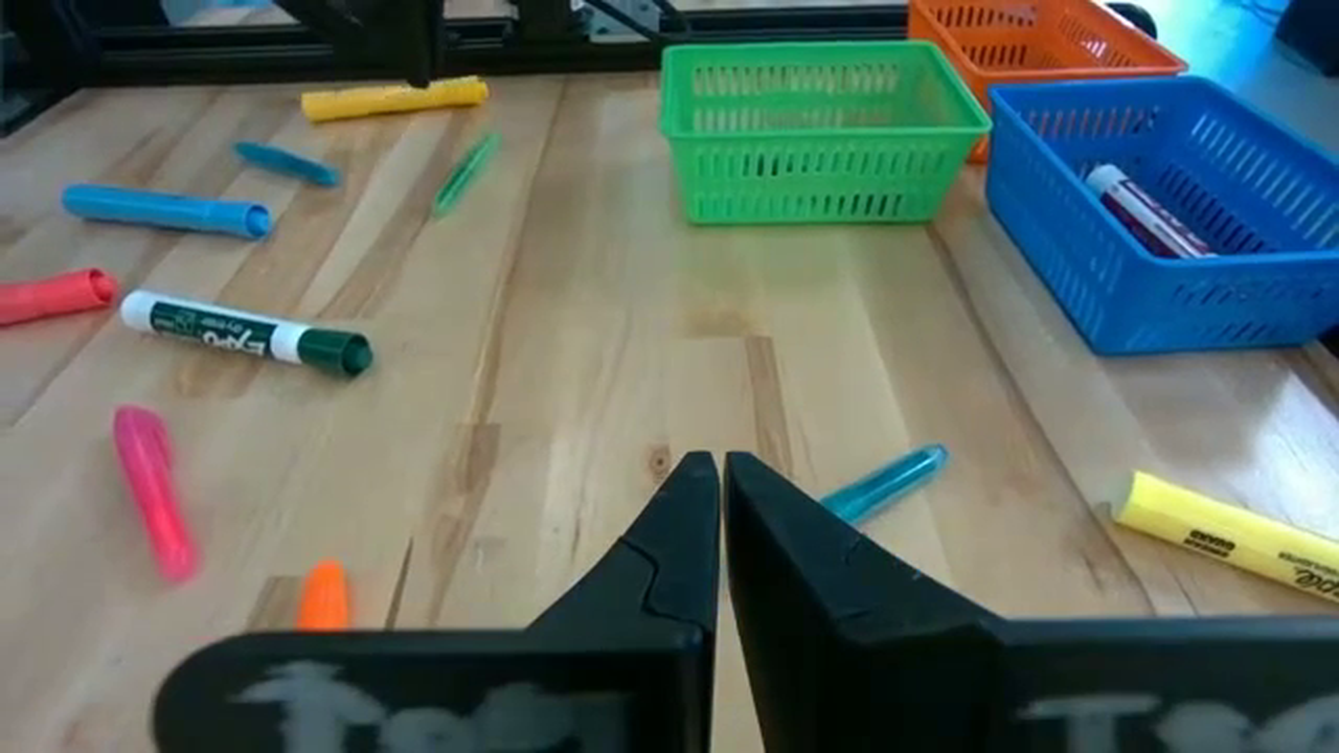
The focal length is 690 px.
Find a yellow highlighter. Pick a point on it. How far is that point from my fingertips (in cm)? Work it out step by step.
Where the fingertips would meet: pixel (732, 486), depth ~ 10.9 cm
Yellow highlighter: pixel (1229, 526), depth ~ 20.4 cm
Ahead = object depth - fingertip depth = 20.4 - 10.9 = 9.5 cm
Right of the fingertips ~ 16.0 cm
Down from the fingertips ~ 2.9 cm
Distance = sqrt(ahead**2 + right**2 + down**2) = sqrt(9.5**2 + 16.0**2 + 2.9**2) = 18.8 cm
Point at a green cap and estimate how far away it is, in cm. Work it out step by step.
Pixel: (335, 352)
Edges: (297, 349), (370, 355)
Span in pixels = sqrt((370 - 297)**2 + (355 - 349)**2) = 73 px
Real span ~ 2.9 cm
Distance = focal length * real span / span in pixels = 690 * 2.9 / 73 = 27.4 cm
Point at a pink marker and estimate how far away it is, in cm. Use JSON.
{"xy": [153, 486], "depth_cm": 23.4}
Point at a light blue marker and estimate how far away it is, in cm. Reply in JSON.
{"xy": [881, 484], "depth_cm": 22.9}
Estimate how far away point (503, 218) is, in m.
0.37
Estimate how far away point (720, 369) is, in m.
0.28
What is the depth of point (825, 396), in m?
0.27
